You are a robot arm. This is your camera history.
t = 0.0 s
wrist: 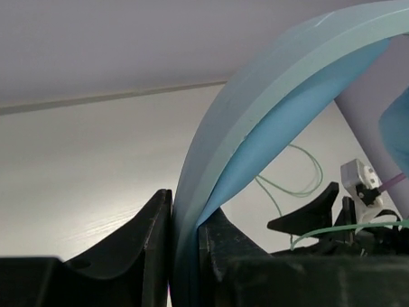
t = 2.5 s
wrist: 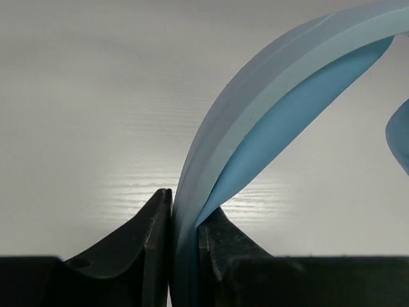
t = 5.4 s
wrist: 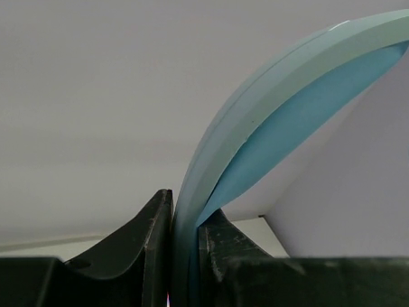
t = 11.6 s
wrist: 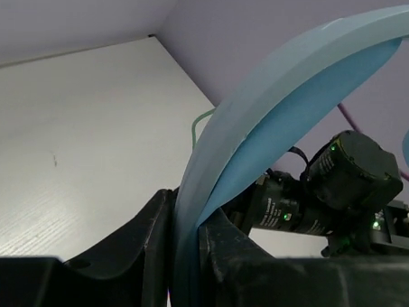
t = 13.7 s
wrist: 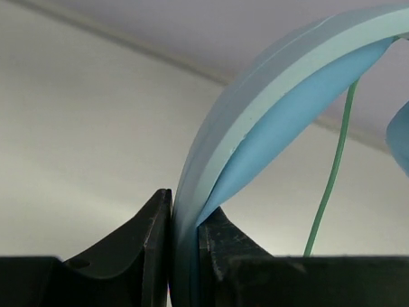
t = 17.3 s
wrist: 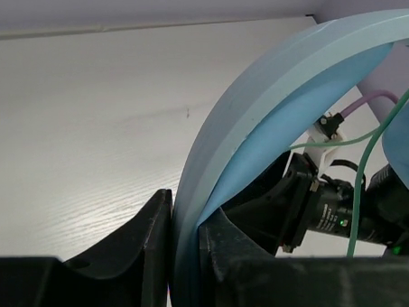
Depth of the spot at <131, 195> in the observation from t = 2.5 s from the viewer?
around 12.1 inches
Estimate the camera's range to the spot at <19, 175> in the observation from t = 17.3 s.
around 18.1 inches
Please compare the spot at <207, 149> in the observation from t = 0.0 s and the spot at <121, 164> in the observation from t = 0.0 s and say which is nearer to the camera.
the spot at <207, 149> in the observation from t = 0.0 s
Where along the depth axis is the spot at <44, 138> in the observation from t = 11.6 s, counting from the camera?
around 22.2 inches
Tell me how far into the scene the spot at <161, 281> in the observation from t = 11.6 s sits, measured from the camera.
around 4.0 inches
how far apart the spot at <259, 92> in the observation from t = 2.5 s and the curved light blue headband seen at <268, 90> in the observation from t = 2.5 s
around 0.1 inches
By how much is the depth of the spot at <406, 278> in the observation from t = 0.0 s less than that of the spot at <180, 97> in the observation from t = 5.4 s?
23.7 inches
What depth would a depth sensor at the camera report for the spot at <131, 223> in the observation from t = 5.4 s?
around 4.1 inches
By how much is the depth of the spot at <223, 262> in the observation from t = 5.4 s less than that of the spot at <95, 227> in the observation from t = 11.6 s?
18.1 inches
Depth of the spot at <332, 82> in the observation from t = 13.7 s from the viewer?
around 4.5 inches
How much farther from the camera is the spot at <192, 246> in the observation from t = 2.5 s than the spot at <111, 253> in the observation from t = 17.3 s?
1.2 inches
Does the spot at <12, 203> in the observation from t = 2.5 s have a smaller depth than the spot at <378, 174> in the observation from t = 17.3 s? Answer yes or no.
yes
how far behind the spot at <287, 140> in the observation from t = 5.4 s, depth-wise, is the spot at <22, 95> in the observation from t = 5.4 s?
around 15.0 inches
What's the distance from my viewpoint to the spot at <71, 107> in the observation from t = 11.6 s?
around 24.8 inches
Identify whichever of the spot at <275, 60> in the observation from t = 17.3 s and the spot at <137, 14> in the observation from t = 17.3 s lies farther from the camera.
the spot at <137, 14> in the observation from t = 17.3 s
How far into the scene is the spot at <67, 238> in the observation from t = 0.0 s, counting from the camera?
around 22.0 inches
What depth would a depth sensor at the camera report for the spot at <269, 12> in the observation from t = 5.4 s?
around 22.9 inches
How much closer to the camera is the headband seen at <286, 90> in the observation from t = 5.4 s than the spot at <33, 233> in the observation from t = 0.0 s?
17.3 inches
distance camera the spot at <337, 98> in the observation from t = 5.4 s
around 4.6 inches
